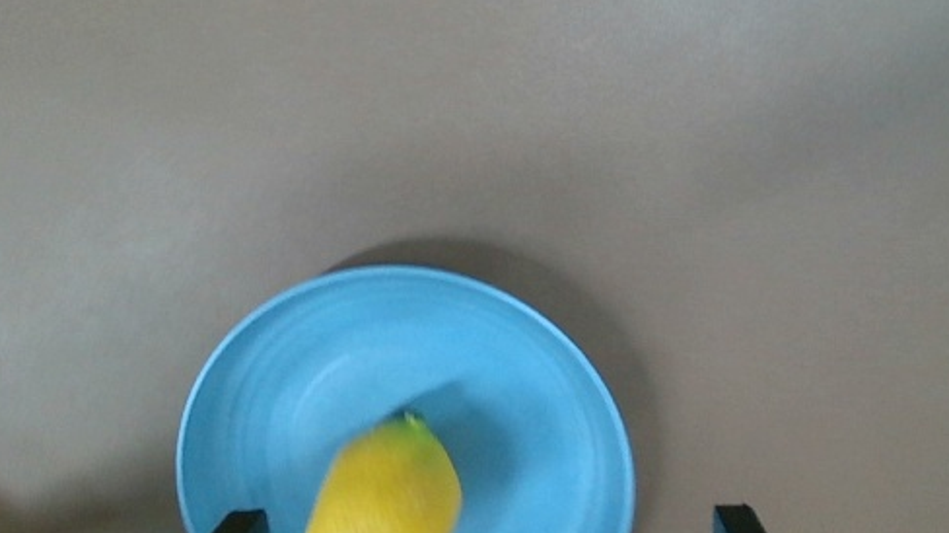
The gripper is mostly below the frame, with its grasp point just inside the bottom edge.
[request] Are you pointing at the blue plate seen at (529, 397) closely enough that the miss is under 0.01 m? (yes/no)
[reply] no
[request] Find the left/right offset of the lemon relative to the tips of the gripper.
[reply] left: 0.053 m
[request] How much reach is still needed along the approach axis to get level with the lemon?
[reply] 0.128 m
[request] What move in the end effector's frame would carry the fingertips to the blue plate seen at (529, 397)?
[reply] right: 0.006 m / down: 0.029 m / forward: 0.173 m
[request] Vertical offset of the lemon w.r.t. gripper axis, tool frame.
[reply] down: 0.067 m
